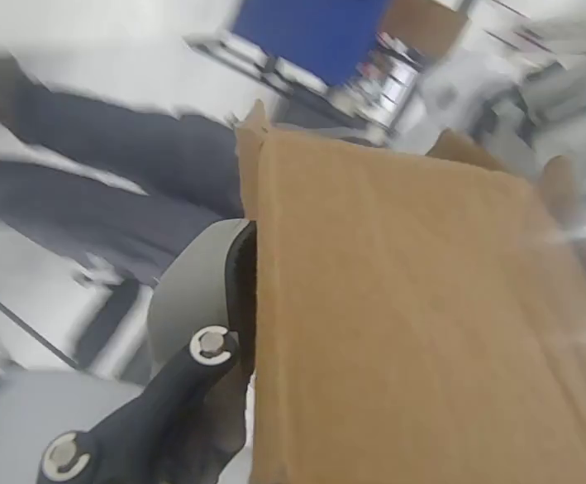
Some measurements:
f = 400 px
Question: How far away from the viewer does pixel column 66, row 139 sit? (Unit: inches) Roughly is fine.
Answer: 36

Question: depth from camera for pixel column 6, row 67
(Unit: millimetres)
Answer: 923

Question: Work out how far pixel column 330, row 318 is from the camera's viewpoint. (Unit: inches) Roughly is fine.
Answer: 3

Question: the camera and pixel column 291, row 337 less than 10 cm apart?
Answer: Yes

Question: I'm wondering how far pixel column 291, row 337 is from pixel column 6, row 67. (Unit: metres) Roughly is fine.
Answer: 1.20

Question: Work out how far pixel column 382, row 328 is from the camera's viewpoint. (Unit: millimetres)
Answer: 73

